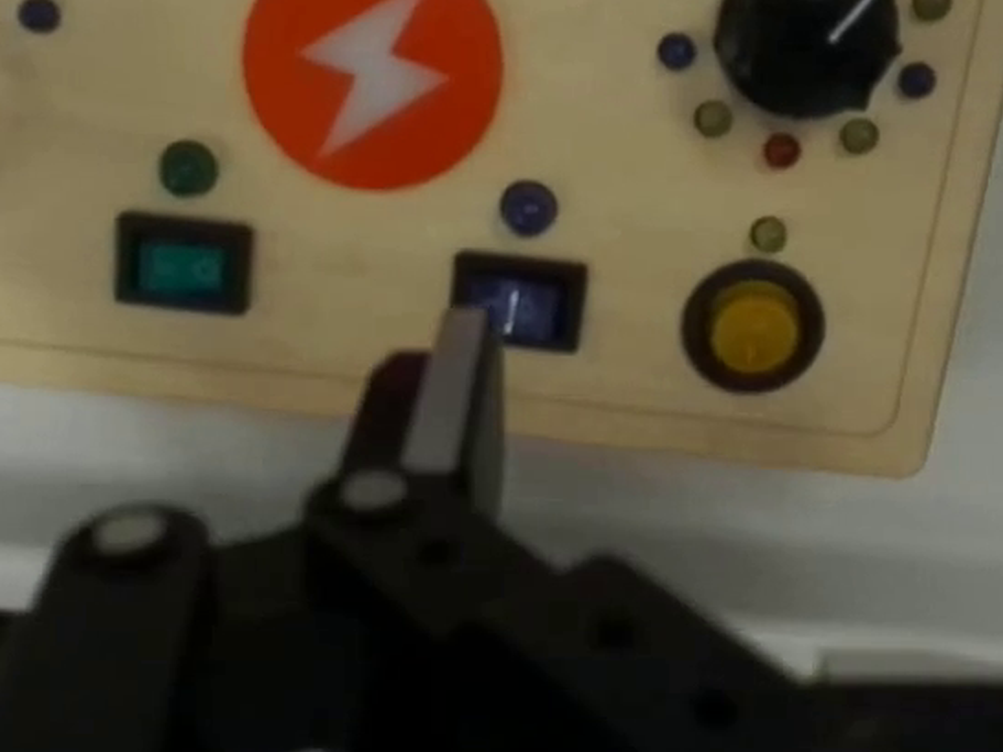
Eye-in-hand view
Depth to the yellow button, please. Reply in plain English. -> It's roughly 8.2 inches from the lens.
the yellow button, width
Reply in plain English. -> Just about 0.6 inches.
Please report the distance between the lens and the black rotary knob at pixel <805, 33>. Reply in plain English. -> Somewhere near 7.3 inches.
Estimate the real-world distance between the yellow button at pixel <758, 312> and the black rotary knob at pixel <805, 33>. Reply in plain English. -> Approximately 1.8 inches.
